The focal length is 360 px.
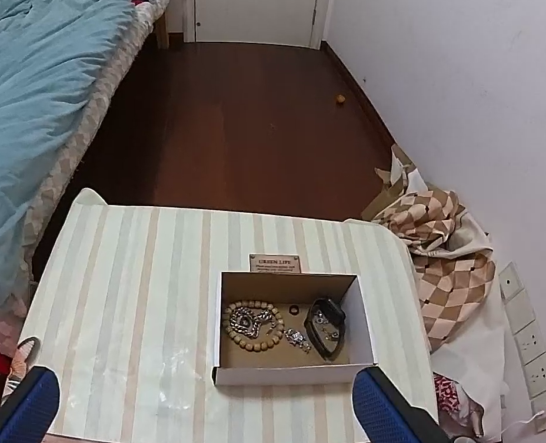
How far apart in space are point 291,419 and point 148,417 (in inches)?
6.68

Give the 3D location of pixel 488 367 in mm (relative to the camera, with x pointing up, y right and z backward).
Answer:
(-334, 559, -737)

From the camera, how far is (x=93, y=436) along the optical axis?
1.057ft

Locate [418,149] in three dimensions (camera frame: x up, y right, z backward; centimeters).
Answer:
(29.5, 58.7, -135.2)

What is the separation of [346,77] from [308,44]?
1.863 ft

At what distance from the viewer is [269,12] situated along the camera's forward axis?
7.098ft

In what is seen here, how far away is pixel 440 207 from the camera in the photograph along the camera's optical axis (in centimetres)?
92.4

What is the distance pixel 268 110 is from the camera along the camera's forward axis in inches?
67.14

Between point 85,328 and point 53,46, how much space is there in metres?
0.75

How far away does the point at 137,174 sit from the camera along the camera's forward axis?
4.187 ft

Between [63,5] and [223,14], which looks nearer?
[63,5]

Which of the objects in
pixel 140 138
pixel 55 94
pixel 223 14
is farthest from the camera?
pixel 223 14

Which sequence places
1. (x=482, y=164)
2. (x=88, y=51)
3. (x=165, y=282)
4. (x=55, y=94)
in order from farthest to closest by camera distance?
(x=482, y=164), (x=88, y=51), (x=55, y=94), (x=165, y=282)

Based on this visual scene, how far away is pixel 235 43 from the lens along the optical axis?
230.3 cm

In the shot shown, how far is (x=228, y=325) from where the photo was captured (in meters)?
0.45

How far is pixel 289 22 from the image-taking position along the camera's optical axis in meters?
2.23

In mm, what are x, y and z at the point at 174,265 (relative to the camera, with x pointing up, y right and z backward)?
(-62, -141, -503)

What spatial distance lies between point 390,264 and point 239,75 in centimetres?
167.7

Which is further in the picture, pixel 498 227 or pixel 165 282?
pixel 498 227

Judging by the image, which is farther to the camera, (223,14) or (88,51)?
(223,14)

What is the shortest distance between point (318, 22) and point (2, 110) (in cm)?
225.7

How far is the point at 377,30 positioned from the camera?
5.170 ft

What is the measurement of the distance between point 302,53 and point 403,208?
177.5cm
